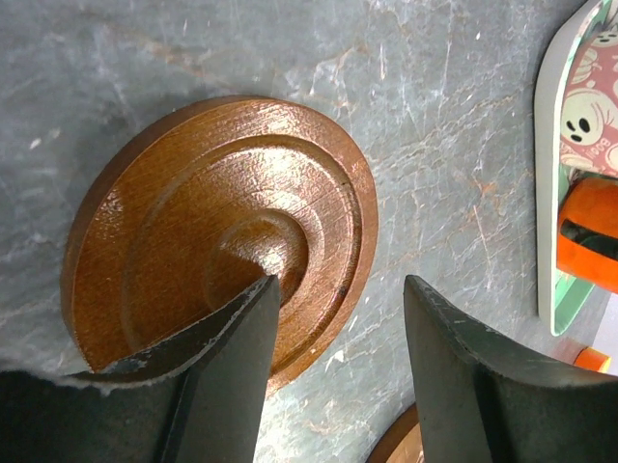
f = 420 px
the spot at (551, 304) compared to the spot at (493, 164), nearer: the spot at (493, 164)
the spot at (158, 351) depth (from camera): 3.3 inches
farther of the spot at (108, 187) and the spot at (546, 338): the spot at (546, 338)
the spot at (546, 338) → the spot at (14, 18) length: 19.5 inches
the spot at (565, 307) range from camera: 16.0 inches
